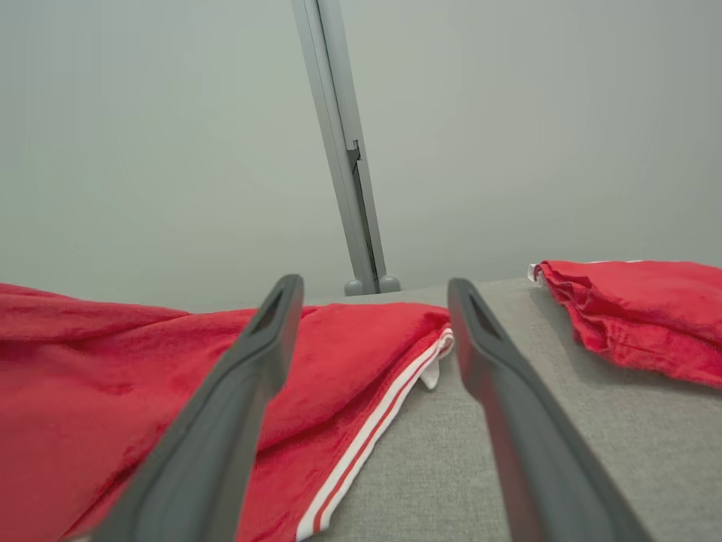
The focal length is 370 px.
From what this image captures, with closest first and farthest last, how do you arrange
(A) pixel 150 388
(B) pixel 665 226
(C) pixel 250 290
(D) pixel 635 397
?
(D) pixel 635 397, (A) pixel 150 388, (B) pixel 665 226, (C) pixel 250 290

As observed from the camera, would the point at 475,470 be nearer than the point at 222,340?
Yes

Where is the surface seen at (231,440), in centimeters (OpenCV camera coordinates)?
(-2.3, 3.0, 6.5)

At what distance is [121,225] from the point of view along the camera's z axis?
28.59 inches

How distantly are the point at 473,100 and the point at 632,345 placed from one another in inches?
17.83

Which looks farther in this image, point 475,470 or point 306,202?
point 306,202

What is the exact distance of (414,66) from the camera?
0.540 metres

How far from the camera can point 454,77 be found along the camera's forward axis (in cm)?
53.8

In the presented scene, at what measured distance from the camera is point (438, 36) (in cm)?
51.8

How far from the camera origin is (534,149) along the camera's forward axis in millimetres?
565

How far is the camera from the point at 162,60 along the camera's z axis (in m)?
0.583

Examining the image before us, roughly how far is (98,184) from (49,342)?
565 mm

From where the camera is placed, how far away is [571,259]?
0.634 m

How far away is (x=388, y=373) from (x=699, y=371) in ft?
0.641

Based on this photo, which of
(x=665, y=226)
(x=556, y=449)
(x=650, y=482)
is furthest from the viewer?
(x=665, y=226)

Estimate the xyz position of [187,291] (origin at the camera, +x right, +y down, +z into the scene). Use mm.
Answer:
(-361, 42, 775)

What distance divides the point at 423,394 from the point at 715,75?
0.642 meters

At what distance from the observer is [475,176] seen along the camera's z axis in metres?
0.598

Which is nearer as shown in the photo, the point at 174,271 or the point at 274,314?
the point at 274,314

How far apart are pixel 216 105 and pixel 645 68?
0.662 metres

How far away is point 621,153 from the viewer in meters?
0.547

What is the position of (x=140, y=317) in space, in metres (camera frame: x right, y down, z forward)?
(-0.167, 0.035, 0.282)

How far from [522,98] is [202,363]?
0.557 metres
